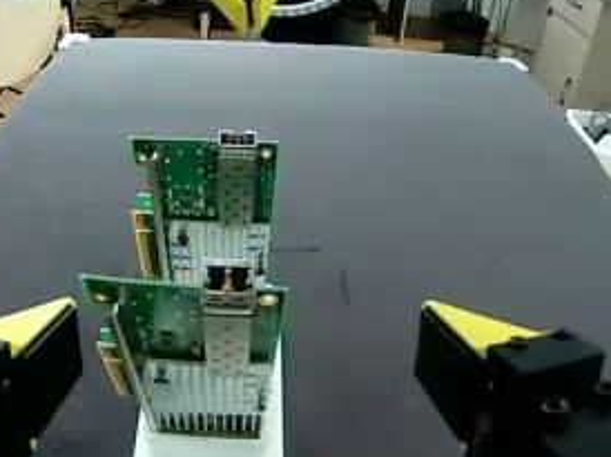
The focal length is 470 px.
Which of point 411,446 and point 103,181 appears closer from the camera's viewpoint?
point 411,446

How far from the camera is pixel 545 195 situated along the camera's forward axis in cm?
43.4

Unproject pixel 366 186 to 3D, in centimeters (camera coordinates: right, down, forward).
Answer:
(5.5, -3.7, 41.7)

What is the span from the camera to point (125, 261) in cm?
32.5

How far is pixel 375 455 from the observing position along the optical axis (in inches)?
9.82

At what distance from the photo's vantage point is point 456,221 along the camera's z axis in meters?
0.396

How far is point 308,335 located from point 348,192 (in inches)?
5.85

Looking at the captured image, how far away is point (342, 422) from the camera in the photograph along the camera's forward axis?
26.3 cm

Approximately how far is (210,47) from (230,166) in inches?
17.93

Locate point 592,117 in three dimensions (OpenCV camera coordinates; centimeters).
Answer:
(123.9, -40.4, 169.7)

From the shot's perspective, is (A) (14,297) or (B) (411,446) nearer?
(B) (411,446)

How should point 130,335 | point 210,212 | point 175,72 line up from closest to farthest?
point 130,335, point 210,212, point 175,72

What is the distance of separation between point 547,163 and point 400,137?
175 millimetres

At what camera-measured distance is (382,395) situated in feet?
0.911

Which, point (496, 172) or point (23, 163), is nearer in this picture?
point (23, 163)

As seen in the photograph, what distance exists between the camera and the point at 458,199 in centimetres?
41.6

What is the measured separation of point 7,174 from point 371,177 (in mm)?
337

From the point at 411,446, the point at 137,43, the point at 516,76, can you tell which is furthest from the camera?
the point at 516,76

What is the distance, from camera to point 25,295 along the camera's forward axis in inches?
11.33

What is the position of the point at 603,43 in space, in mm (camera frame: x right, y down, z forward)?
(1244, -668, 1525)

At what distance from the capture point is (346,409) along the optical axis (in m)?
0.270

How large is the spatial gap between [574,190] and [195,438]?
42.7cm

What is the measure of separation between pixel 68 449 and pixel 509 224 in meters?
0.381
